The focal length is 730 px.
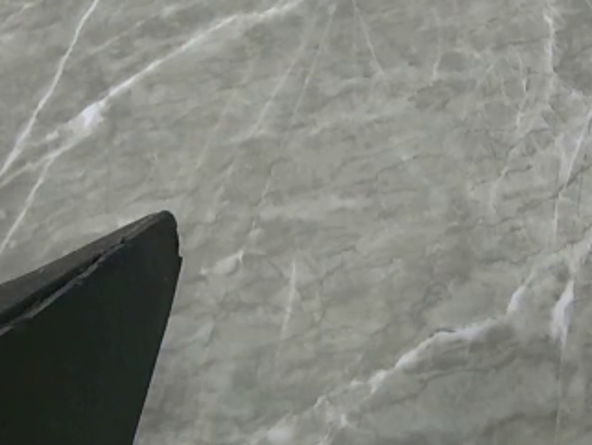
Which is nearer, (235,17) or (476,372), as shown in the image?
(476,372)

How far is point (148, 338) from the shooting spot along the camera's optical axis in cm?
14.4

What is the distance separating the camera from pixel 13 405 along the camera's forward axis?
0.10 metres

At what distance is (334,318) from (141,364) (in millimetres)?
126

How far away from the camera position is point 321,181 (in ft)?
0.94

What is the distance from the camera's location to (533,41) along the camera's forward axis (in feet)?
0.96

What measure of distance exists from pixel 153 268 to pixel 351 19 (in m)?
0.21

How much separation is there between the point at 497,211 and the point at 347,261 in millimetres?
58

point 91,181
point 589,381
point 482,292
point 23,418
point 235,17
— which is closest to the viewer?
point 23,418

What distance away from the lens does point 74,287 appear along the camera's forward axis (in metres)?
0.12

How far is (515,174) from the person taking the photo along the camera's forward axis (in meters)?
0.27

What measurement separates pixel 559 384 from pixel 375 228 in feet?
0.28

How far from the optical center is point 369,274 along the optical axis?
0.26 metres

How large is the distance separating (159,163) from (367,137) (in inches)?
3.43

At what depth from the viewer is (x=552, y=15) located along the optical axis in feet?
0.98

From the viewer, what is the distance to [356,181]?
0.28 metres

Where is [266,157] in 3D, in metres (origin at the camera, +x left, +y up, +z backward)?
(0.011, 0.026, -0.298)

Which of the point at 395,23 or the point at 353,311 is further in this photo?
the point at 395,23

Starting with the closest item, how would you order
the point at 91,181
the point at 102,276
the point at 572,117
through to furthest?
the point at 102,276
the point at 572,117
the point at 91,181

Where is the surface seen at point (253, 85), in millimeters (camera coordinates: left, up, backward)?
(18, 60, -319)

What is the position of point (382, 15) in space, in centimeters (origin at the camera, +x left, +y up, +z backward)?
(-3.9, 9.4, -32.1)

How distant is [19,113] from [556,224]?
0.24 meters

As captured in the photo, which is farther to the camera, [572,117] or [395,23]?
[395,23]
